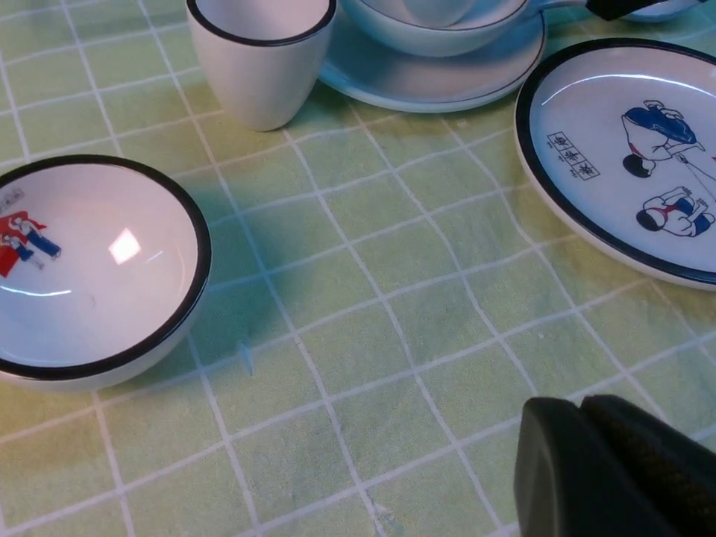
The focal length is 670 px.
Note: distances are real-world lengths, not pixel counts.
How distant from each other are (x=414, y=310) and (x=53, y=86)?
0.25 meters

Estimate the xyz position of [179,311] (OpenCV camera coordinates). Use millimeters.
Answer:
(-71, 17, 265)

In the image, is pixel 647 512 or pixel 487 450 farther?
pixel 487 450

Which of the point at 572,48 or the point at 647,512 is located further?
the point at 572,48

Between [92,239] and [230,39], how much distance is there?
11.6 centimetres

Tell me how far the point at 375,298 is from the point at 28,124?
8.69 inches

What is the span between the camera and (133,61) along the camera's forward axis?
41.1 cm

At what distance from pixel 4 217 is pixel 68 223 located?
0.092ft

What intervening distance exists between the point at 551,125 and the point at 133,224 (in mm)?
251

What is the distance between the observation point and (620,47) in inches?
17.31

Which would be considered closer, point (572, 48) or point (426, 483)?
point (426, 483)

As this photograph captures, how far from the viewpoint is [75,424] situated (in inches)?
11.21

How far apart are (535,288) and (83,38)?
0.31m

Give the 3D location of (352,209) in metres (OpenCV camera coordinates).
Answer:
(-0.003, -0.032, 0.367)

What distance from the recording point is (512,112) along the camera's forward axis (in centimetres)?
41.9

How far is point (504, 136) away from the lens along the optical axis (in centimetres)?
40.7

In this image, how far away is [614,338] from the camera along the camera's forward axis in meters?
0.34

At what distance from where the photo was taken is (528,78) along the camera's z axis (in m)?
0.41

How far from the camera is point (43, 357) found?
0.897ft

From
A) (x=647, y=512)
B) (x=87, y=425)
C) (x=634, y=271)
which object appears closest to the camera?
(x=647, y=512)

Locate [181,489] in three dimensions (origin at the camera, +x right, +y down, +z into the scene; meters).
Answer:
(-0.073, 0.092, 0.276)

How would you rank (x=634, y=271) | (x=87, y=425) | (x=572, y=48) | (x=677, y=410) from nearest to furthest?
(x=87, y=425), (x=677, y=410), (x=634, y=271), (x=572, y=48)

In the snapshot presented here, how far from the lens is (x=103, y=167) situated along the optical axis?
302 mm
